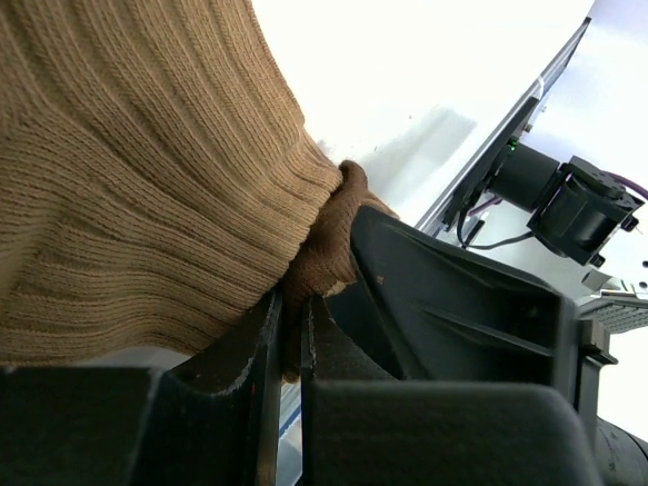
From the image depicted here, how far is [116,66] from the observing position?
64 mm

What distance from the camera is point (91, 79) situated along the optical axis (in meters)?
0.063

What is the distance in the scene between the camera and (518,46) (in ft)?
1.044

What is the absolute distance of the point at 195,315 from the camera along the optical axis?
12.0cm

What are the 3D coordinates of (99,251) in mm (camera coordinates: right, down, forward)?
(-44, 2, 83)

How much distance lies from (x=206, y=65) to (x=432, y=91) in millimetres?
160

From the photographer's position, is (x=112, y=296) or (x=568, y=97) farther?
(x=568, y=97)

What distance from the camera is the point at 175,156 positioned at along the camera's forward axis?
0.274 feet

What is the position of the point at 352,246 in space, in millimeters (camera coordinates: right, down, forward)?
(9, 1, 139)

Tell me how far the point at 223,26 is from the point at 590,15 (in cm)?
69.8

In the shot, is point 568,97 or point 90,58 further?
point 568,97

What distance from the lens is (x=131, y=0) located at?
60mm

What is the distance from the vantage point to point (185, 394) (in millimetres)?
38

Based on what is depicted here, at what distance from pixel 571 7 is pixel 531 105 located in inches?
4.33

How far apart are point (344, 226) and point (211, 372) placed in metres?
0.071

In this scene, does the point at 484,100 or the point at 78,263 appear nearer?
the point at 78,263

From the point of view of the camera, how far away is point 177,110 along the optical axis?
77 millimetres
